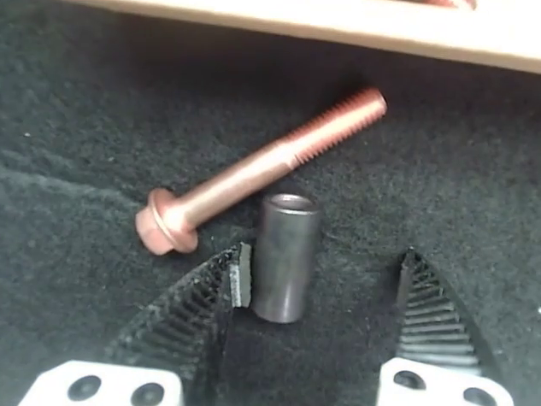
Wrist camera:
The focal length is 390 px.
the loose bolt at pixel (253, 177) camera depth = 12 centimeters
spatial distance the loose bolt at pixel (253, 177) to the loose sleeve at pixel (285, 258) = 3 centimeters
front-most of pixel (278, 393), the loose sleeve at pixel (285, 258) = the loose sleeve at pixel (285, 258)
